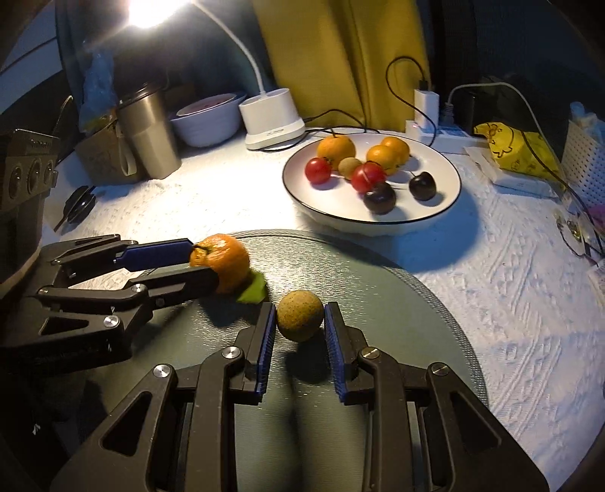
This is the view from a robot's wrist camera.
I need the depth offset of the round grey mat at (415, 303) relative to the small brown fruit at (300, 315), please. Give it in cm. 2.5 cm
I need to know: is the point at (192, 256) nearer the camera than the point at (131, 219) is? Yes
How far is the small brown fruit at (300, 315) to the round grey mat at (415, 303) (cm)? 8.0 cm
